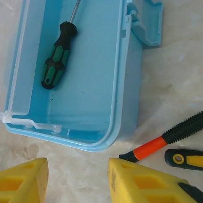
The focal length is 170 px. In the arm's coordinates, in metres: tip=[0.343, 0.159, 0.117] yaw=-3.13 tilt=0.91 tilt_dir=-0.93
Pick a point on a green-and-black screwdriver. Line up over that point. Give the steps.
Green-and-black screwdriver: pixel (55, 68)
Going straight down, the gripper lands at: (134, 156)
Gap right in the picture ≈ -0.096 m
Gap up in the picture ≈ 0.116 m
Picture right, in the arm's axes = (cos(yaw), sin(yaw)) = (cos(-3.13), sin(-3.13)) = (-1.000, -0.012)
Picture up, in the arm's axes = (-sin(yaw), cos(yaw)) = (0.012, -1.000)
Move = gap right * picture right + gap up * picture up = -0.096 * (-1.000, -0.012) + 0.116 * (0.012, -1.000) = (0.097, -0.115) m
New position = tip + move = (0.343, 0.159) + (0.097, -0.115) = (0.440, 0.044) m
Distance to move = sqrt(0.097^2 + (-0.115)^2) = 0.150 m
Lined up already (within 0.02 m)? 0.150 >= 0.02, so no
